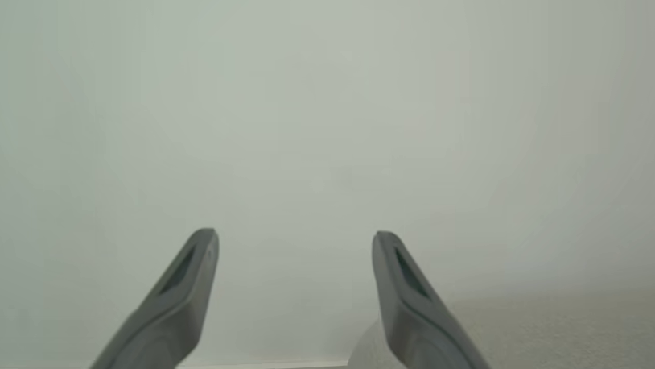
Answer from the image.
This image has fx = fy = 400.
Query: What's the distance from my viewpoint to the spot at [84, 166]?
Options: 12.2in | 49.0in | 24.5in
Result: 24.5in
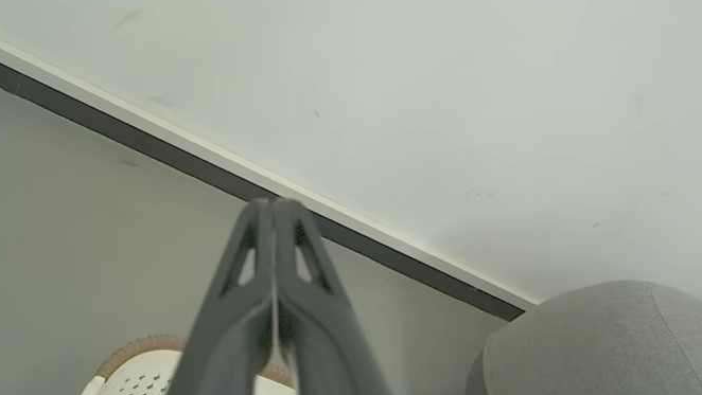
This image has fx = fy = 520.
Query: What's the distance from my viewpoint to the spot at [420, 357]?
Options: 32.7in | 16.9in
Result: 32.7in
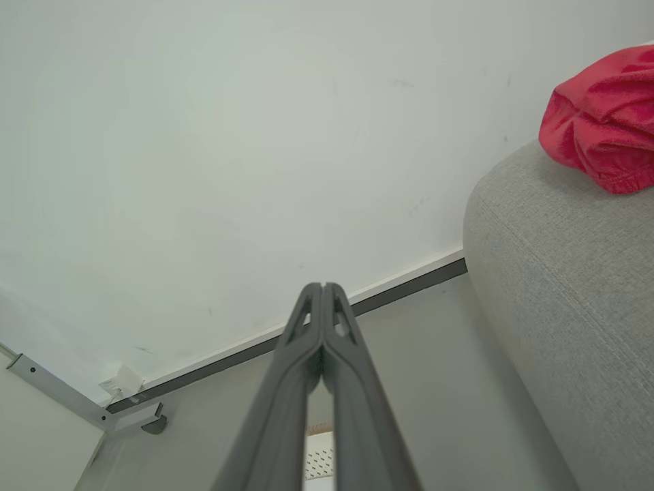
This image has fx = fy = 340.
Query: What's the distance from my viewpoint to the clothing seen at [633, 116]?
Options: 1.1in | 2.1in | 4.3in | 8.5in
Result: 8.5in
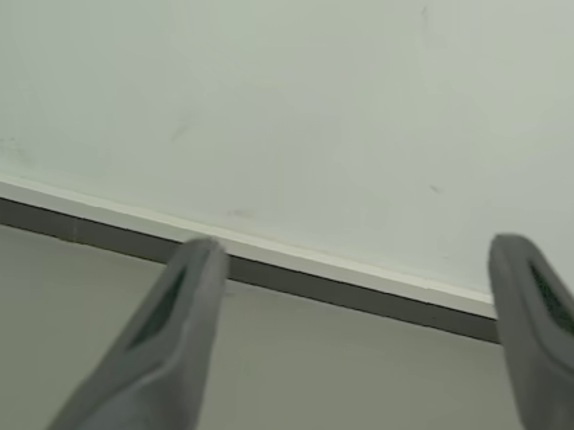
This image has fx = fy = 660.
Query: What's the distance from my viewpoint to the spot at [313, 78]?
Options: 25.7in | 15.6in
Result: 25.7in
